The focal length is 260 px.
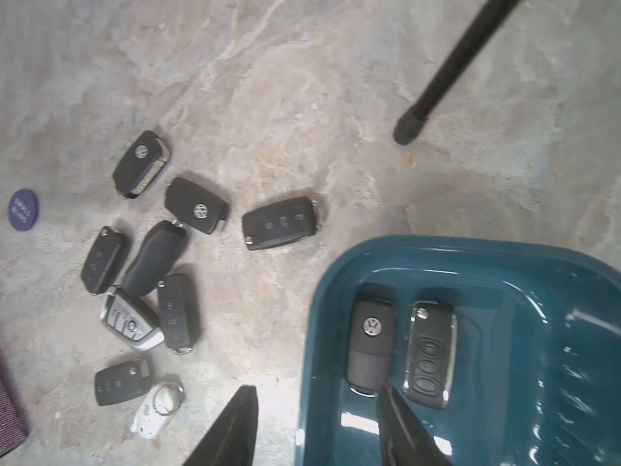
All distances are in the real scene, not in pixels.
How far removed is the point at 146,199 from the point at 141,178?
0.025 meters

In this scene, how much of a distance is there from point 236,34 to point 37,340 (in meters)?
0.403

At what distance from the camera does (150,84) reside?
0.972ft

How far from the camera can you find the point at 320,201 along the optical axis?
231 millimetres

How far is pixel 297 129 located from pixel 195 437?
29.0cm

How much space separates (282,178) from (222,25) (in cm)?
16.5

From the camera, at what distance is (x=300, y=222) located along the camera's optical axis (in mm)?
214

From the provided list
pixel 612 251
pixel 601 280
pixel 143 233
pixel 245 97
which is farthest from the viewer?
pixel 143 233

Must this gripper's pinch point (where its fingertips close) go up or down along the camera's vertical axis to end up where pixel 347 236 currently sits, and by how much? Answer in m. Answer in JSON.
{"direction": "up", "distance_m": 0.052}

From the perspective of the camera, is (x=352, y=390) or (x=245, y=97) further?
(x=245, y=97)

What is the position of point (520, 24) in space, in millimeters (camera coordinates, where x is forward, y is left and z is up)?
(198, -156, 143)

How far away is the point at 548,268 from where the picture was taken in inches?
5.62

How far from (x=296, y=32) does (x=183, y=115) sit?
0.137 metres

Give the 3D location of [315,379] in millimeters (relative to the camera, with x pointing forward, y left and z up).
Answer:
(160, -3, -86)

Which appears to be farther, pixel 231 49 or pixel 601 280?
pixel 231 49

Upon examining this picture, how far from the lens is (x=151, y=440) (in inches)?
10.27

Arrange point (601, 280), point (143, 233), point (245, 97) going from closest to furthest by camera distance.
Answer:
1. point (601, 280)
2. point (245, 97)
3. point (143, 233)

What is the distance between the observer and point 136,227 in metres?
0.288

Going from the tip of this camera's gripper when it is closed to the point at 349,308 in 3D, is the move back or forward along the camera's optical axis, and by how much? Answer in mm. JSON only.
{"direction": "forward", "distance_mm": 115}

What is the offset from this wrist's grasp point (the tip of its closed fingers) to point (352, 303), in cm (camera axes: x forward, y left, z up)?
(11.5, -3.2, 0.2)

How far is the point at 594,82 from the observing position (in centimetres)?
18.2

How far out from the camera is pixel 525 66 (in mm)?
195

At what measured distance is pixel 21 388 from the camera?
31.7cm

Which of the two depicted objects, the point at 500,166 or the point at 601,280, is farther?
the point at 500,166

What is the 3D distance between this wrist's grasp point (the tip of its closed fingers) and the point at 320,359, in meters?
0.078

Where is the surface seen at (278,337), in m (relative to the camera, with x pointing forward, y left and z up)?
(0.231, 0.029, -0.088)

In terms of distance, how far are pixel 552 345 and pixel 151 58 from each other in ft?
1.441
